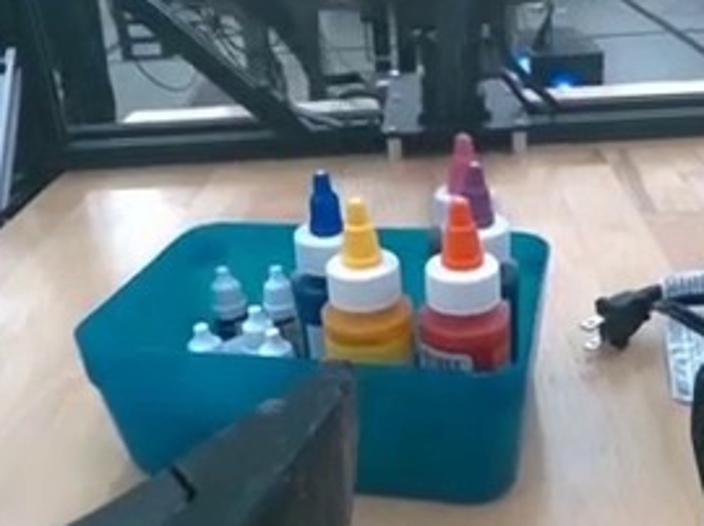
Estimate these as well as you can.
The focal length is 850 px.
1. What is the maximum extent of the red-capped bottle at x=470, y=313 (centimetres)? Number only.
6.0
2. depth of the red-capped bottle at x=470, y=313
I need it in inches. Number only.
11.6
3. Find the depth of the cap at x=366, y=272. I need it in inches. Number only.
11.7
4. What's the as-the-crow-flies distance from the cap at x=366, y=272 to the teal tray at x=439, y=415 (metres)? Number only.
0.056
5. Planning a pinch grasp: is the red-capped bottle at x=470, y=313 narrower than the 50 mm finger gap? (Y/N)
Y
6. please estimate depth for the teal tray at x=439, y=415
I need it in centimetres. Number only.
29.7
